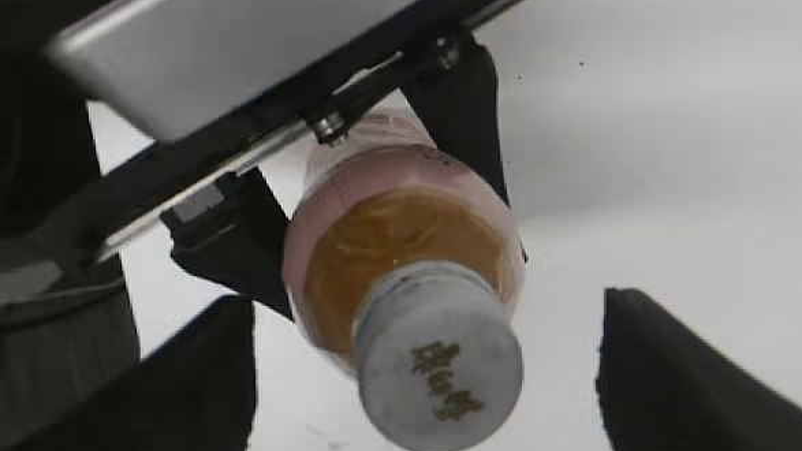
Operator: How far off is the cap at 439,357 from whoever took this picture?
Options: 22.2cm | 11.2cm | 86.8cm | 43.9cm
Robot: 11.2cm
